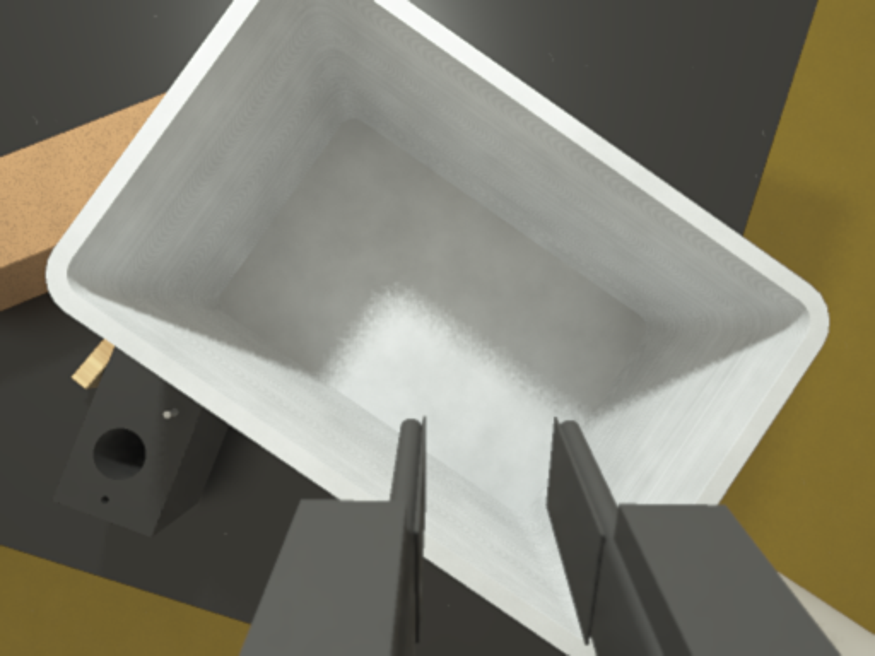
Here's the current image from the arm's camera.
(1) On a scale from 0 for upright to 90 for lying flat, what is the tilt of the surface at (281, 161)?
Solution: Approximately 0 deg.
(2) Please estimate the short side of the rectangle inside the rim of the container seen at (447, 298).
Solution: Approximately 7 inches.
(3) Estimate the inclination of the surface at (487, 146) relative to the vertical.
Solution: Approximately 0 deg.
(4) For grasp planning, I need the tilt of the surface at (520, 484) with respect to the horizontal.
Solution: Approximately 0 deg.
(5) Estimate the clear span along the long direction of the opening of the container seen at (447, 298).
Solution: Approximately 12 inches.
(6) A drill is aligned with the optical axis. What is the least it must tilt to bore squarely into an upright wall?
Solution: Approximately 88 deg.
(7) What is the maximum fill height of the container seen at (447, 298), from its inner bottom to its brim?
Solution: Approximately 7 inches.
